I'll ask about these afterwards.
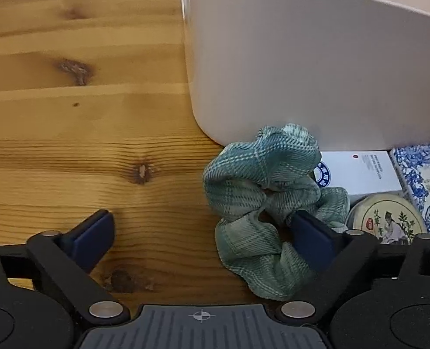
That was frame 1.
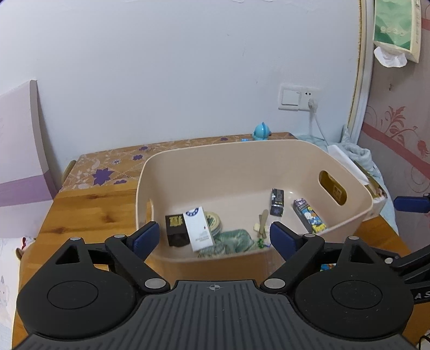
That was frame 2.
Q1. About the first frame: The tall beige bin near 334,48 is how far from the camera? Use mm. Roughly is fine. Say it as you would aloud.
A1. One hundred seventeen millimetres.

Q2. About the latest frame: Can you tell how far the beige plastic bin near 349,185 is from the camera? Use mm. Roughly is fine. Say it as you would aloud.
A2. Two hundred sixty-six millimetres.

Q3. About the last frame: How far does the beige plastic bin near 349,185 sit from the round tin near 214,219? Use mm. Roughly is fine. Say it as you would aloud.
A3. Two hundred twenty-one millimetres.

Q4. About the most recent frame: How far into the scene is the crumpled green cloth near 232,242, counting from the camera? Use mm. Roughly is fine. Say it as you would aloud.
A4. Two hundred thirty-eight millimetres.

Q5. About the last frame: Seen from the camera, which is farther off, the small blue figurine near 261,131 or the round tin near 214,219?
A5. The small blue figurine.

